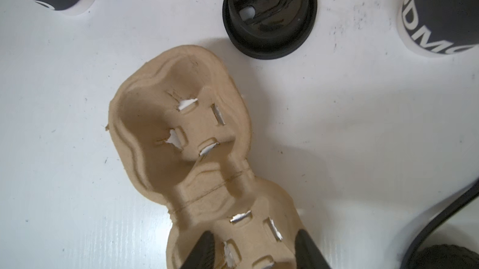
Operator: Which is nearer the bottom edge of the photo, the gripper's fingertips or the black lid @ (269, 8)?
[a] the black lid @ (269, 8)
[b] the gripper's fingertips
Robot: b
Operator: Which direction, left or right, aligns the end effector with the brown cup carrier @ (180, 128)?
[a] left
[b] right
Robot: a
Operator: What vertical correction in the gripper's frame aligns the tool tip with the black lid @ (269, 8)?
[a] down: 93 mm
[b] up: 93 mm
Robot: b
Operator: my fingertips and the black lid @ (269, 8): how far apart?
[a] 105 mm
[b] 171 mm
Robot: b
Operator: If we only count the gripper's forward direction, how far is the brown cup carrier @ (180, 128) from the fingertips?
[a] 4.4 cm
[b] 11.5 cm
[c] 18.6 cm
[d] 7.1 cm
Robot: b
